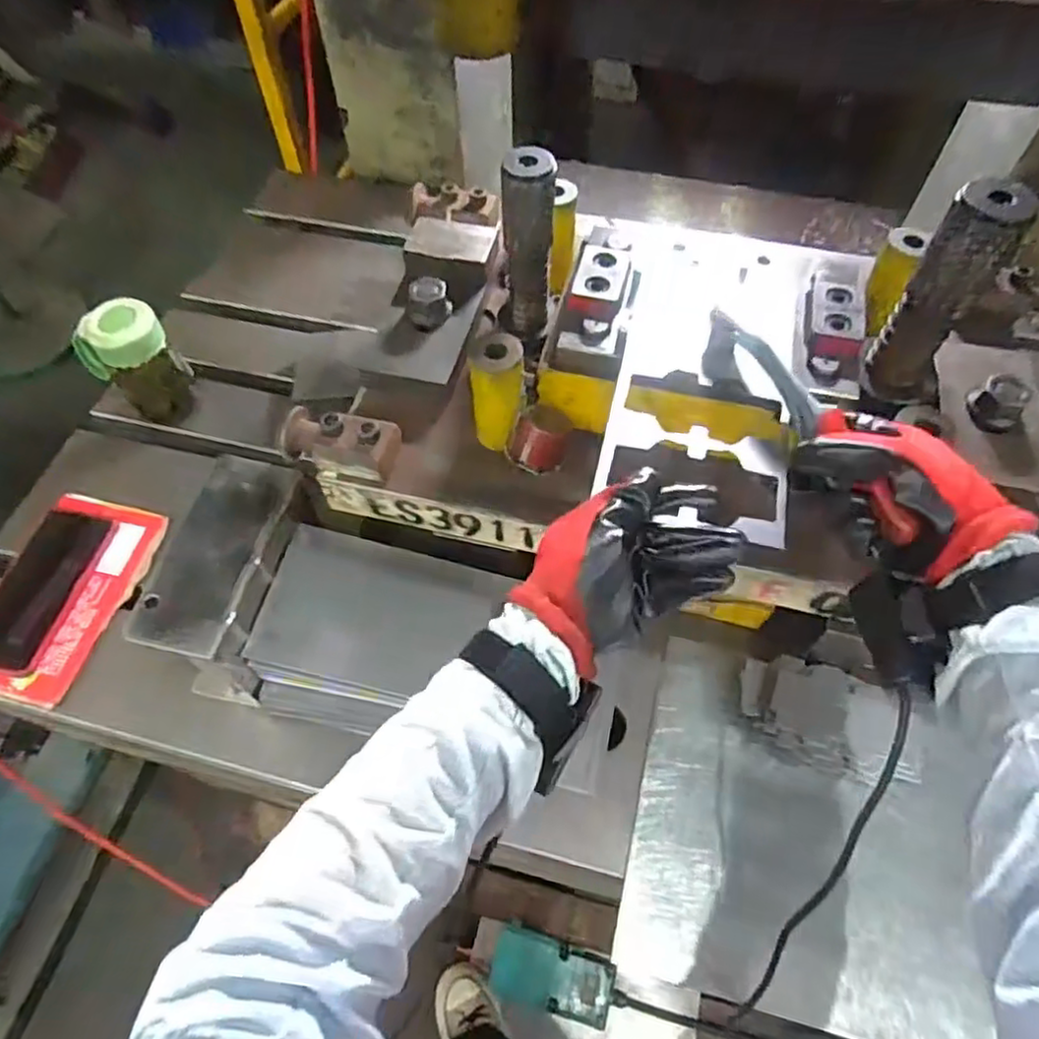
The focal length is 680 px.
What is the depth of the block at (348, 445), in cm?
54.1
